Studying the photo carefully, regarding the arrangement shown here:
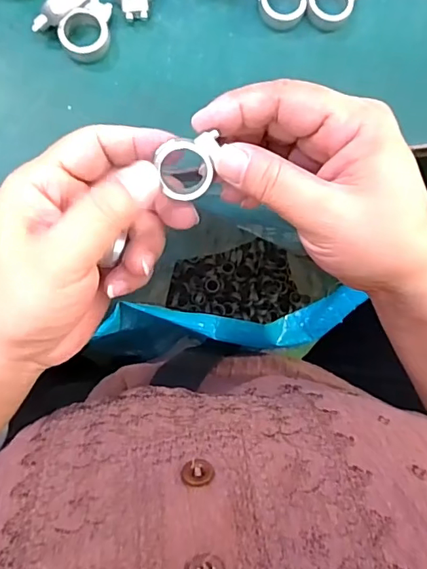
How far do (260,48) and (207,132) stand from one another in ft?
0.330

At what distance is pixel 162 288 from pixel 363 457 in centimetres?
60.9

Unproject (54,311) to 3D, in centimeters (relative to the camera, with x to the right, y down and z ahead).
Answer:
(-6.4, 1.1, 20.6)

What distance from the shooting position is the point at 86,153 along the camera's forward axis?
0.726 ft

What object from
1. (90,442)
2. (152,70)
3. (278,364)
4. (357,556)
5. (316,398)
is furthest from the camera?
(278,364)

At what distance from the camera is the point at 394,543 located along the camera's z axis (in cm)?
18.0

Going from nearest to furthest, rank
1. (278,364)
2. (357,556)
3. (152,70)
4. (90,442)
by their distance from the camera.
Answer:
(357,556)
(90,442)
(152,70)
(278,364)

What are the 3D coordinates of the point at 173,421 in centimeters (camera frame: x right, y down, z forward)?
(-1.8, 6.2, 23.1)

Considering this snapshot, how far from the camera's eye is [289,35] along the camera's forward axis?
0.281 meters

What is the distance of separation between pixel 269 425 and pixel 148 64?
201mm

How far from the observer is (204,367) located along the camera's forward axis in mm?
360

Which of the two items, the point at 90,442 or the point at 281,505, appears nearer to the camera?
the point at 281,505

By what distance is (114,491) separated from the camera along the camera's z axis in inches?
7.79

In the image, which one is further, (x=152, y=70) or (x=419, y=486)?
(x=152, y=70)

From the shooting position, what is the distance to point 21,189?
0.696 feet

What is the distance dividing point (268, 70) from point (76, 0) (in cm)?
10.6

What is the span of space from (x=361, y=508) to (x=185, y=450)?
74mm

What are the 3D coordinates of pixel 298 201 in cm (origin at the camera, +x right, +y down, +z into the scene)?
(3.5, -3.4, 20.3)

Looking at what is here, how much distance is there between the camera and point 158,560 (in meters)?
0.181

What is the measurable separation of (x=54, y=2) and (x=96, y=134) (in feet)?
0.284

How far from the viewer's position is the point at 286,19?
0.275m

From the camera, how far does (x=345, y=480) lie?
7.85 inches

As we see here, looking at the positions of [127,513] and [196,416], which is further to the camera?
[196,416]
